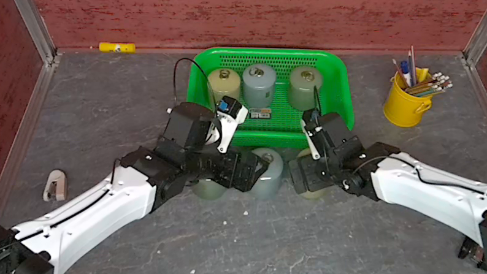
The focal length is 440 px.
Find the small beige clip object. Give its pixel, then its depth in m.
(56, 180), 0.960 m
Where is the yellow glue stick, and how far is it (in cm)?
(120, 47), 124.7 cm
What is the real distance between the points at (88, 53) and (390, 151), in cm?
89.2
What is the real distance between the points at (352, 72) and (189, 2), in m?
0.471
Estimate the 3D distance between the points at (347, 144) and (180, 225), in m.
0.405
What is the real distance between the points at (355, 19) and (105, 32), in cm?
68.4
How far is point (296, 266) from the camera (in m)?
0.868
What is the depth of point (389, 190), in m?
0.623
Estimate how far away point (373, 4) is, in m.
1.147
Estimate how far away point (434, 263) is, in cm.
87.7
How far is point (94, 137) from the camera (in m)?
1.061
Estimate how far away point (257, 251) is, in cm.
88.7
